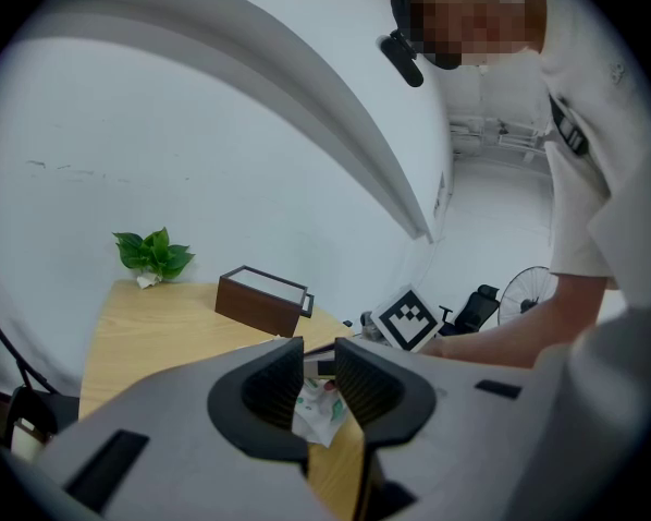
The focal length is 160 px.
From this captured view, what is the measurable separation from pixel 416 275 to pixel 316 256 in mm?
2264

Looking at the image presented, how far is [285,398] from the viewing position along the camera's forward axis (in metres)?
0.083

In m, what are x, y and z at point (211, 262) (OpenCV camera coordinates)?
(-0.361, 0.006, 0.459)

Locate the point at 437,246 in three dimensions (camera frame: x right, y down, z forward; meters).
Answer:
(1.866, -0.221, 2.461)

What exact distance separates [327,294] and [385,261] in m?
0.794

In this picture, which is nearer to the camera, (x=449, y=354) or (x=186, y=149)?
(x=449, y=354)

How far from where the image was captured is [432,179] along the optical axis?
4.548ft

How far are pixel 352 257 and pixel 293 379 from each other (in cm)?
98.2

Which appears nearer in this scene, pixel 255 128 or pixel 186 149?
pixel 186 149

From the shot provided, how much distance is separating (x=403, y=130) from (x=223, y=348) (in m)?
1.169

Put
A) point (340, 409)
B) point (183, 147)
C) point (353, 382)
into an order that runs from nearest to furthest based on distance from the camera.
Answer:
point (353, 382) < point (340, 409) < point (183, 147)

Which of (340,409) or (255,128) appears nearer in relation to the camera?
(340,409)

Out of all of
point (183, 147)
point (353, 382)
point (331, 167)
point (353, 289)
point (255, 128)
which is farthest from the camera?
point (353, 289)

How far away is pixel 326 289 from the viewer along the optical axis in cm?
95.6

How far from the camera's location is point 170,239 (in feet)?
1.151

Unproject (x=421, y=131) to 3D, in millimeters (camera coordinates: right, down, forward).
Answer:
(707, -930, 912)

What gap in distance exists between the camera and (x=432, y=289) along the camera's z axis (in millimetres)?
2436

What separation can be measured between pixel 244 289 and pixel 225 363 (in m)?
0.304

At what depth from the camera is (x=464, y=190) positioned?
86.93 inches

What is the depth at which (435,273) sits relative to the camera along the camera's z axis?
2435 mm

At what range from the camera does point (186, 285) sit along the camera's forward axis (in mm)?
400

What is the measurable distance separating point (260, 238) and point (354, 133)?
2.101 ft

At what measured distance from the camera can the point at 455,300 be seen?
7.223ft
